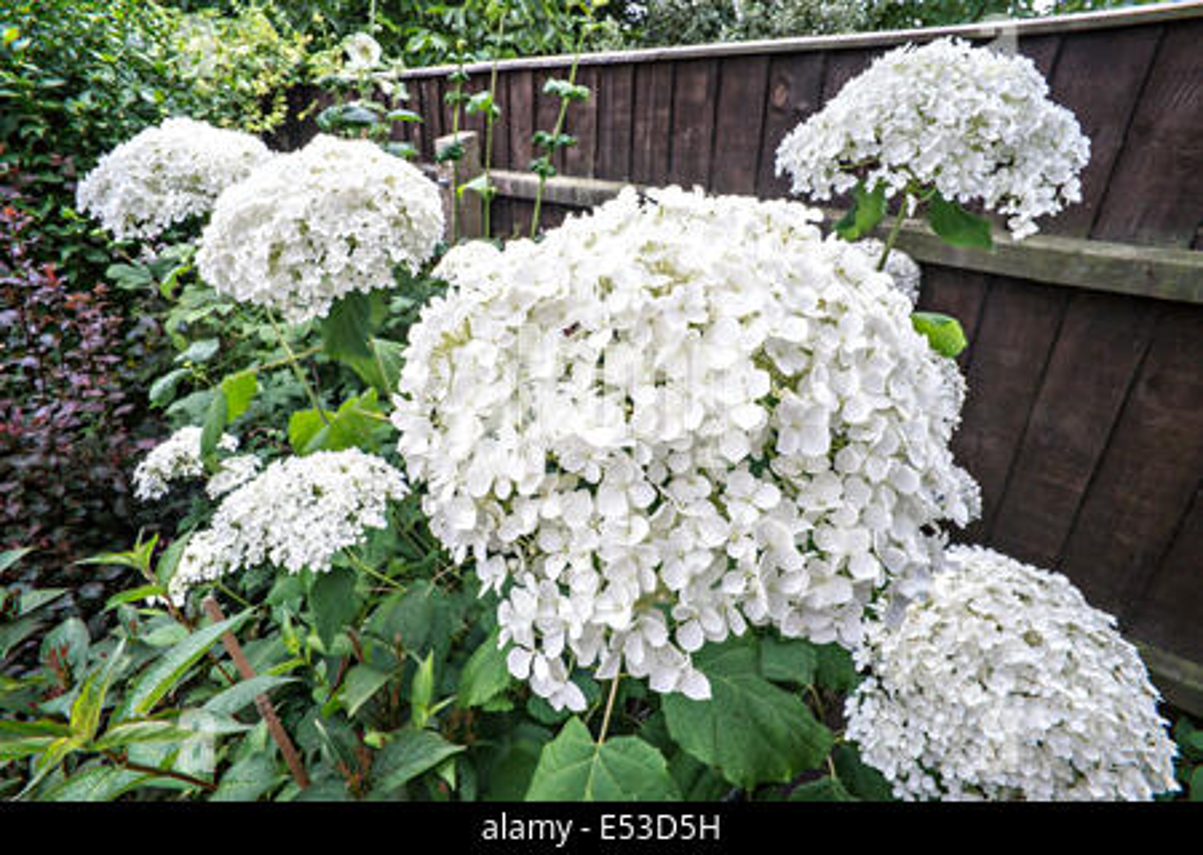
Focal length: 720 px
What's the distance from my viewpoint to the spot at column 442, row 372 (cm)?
I'd say 35.8 cm.

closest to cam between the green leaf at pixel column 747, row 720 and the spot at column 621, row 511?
The nearer one is the spot at column 621, row 511.

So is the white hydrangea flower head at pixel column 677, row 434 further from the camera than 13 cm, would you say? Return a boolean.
True

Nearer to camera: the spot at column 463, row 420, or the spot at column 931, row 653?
Going with the spot at column 463, row 420.

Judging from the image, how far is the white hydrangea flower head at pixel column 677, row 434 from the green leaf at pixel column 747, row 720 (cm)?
approx 17.0 cm

